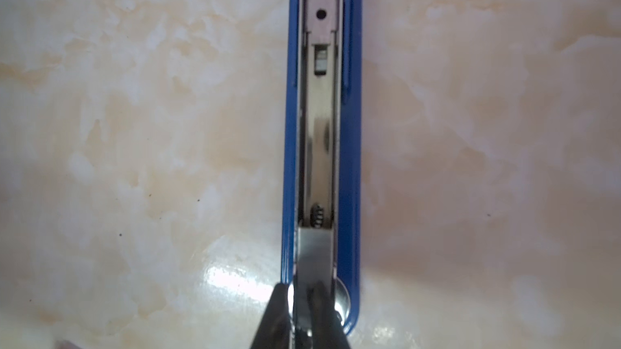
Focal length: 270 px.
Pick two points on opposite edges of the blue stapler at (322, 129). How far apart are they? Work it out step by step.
Real size ~ 3.4 cm
Edge pixels: (285, 129), (360, 130)
Apparent size = sqrt((360 - 285)**2 + (130 - 129)**2) = 75 px
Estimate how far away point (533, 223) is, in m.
0.12
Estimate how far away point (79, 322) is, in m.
0.15
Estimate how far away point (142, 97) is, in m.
0.14
